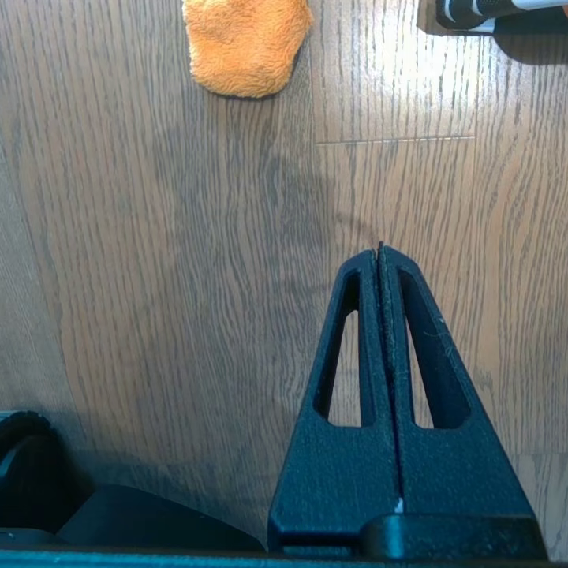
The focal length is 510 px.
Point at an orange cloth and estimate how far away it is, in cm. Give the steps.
Pixel: (244, 32)
Edge pixels: (189, 48), (297, 48)
Span in the image = 297 − 189 = 108 px
Real span ≈ 7.9 cm
Depth = focal length × real span / span in the image = 510 × 7.9 / 108 = 37.3 cm
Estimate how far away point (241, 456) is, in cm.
51.4
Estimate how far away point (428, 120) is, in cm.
40.4
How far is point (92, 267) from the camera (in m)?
0.445
